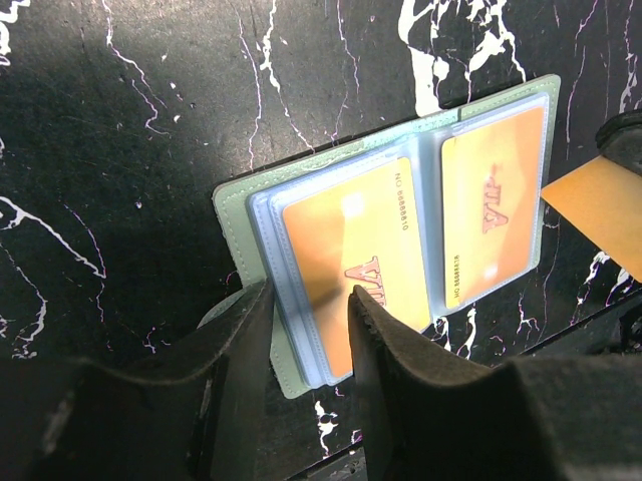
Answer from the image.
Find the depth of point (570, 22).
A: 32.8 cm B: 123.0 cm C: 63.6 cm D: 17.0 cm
D
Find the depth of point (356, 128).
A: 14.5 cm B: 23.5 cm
A
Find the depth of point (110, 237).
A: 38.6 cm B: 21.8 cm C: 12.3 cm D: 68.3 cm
C
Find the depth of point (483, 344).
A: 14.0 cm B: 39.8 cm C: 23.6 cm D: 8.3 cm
C
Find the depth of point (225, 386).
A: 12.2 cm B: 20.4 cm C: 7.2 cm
C
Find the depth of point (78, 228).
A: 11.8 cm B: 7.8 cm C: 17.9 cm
A
